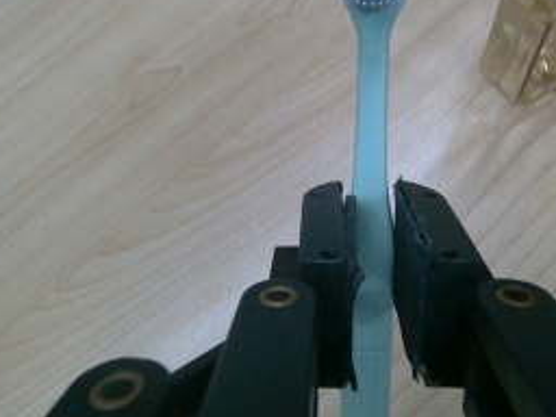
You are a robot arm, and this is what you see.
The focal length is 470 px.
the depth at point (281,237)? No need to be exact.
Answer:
About 21 centimeters from the camera.
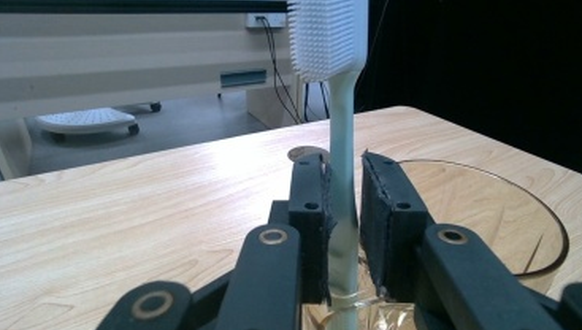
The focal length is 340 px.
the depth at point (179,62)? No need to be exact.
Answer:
About 137 centimeters from the camera.
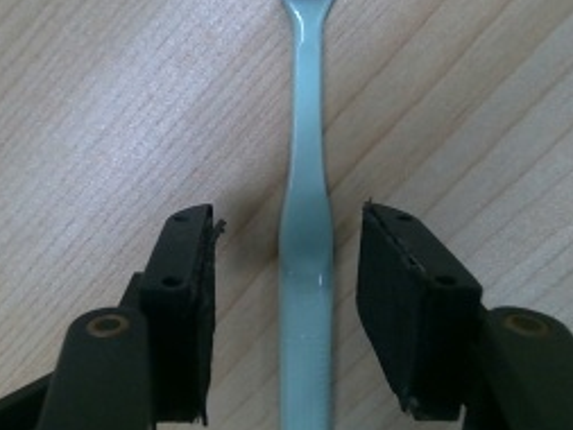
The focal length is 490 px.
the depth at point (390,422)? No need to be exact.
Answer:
About 13 centimeters from the camera.
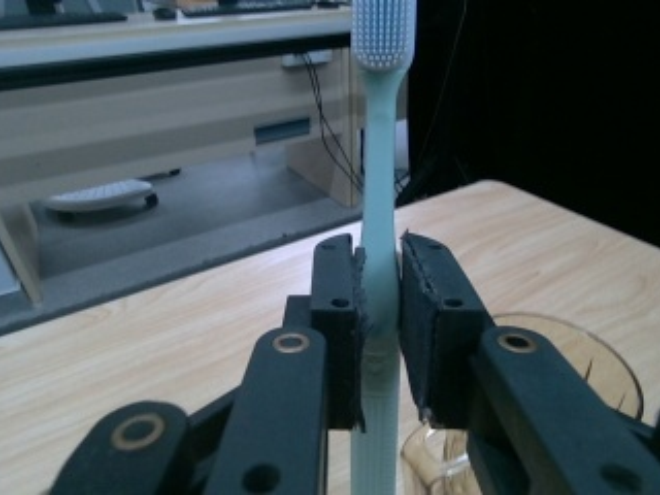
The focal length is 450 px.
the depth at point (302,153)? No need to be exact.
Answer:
About 211 centimeters from the camera.
